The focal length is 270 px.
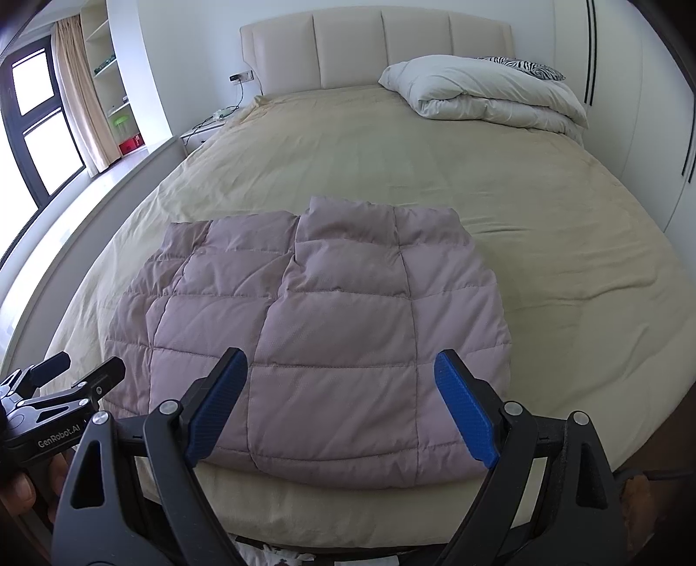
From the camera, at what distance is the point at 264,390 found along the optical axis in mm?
212

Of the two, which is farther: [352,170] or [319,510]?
[352,170]

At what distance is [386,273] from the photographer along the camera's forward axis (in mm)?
275

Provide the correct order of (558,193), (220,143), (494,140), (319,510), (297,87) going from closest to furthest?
(319,510) → (558,193) → (494,140) → (220,143) → (297,87)

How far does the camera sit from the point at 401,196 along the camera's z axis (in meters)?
0.475

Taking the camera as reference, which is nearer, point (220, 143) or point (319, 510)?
point (319, 510)

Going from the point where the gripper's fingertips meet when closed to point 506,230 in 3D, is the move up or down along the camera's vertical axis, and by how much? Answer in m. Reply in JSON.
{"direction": "up", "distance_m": 0.128}

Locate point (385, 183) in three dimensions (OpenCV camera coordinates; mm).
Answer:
(83, -200, 510)

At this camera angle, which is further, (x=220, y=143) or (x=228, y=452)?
(x=220, y=143)

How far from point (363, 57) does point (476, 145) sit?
1.047 metres

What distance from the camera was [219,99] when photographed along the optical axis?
1464 millimetres

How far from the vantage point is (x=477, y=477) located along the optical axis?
180 millimetres

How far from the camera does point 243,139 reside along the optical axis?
0.818 m

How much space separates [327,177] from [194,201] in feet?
1.061

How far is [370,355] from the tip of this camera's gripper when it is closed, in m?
0.102

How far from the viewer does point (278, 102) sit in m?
1.241

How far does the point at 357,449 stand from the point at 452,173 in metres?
0.558

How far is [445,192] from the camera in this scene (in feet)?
1.568

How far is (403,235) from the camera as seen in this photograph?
1.021ft

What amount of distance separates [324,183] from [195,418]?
523 millimetres

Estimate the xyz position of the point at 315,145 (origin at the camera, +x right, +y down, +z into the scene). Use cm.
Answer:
(-7.7, -38.5, 68.2)

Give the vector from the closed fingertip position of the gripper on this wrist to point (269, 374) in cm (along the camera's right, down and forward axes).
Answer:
(-6.4, 4.0, 9.0)

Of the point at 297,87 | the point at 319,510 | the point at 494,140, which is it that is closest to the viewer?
the point at 319,510

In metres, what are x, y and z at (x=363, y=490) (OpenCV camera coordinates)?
(0.019, 0.186, 0.195)

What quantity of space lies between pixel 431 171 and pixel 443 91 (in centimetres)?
42.1

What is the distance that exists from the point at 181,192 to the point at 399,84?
3.136ft

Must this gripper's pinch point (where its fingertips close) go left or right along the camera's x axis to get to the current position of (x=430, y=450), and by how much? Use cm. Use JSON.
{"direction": "right", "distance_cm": 6.9}
